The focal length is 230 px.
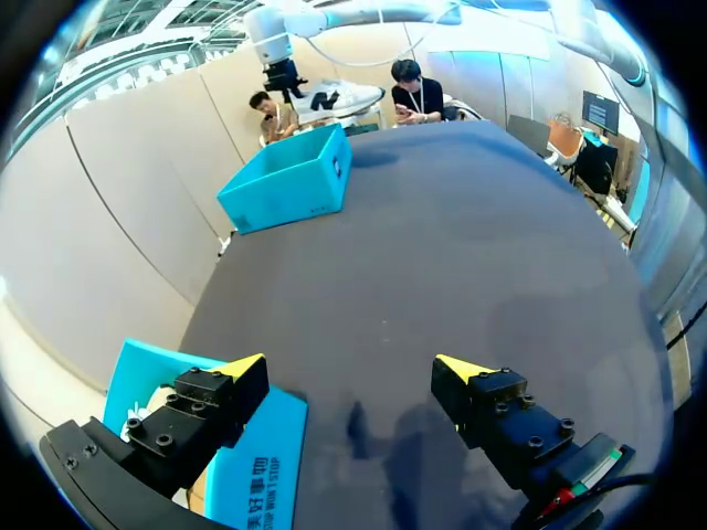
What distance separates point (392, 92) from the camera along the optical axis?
1375 millimetres

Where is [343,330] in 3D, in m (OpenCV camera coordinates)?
(-0.012, 0.086, 0.326)

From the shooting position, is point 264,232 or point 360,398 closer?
point 360,398

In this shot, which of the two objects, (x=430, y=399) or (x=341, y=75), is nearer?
(x=430, y=399)

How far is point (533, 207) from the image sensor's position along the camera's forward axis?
0.377 m

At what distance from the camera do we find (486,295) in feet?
0.967

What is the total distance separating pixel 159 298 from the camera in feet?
3.570

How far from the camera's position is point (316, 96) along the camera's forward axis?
1.710 feet

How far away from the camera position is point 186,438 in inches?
1.56

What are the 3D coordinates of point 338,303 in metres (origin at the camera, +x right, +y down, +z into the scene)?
(-0.020, 0.051, 0.362)

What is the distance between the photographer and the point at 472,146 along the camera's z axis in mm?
622

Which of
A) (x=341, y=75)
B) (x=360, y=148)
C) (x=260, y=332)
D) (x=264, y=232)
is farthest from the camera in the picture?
(x=341, y=75)

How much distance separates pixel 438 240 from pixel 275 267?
0.320 meters

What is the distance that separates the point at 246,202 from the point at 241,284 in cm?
20.7

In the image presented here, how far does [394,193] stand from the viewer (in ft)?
1.729

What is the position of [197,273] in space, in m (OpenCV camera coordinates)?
(-1.197, 0.022, 1.529)

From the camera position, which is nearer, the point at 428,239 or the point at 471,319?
the point at 471,319

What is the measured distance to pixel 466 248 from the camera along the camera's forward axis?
36.0cm

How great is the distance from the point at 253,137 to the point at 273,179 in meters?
2.327

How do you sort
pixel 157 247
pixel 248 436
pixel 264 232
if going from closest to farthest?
pixel 248 436
pixel 264 232
pixel 157 247

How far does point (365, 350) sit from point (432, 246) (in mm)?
209

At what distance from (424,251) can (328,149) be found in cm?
33.2

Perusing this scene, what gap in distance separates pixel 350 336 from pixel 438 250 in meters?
0.202
